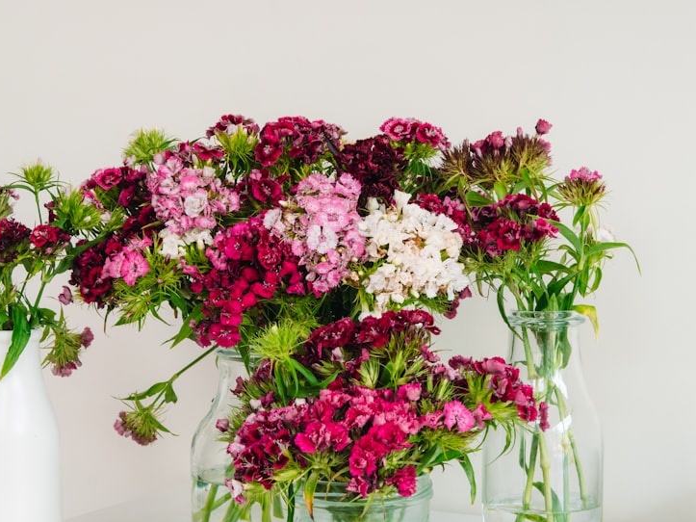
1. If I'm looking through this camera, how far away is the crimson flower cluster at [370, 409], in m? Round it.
0.96 m or so.
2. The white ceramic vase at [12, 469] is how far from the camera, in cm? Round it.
119 cm, roughly.
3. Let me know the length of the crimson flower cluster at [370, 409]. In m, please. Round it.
I'd guess 0.20 m.
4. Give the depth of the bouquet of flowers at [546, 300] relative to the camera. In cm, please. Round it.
Its depth is about 117 cm.
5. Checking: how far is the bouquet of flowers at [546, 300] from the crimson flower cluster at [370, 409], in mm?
That's roughly 264 mm.
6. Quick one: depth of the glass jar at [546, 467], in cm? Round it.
Maybe 115 cm.
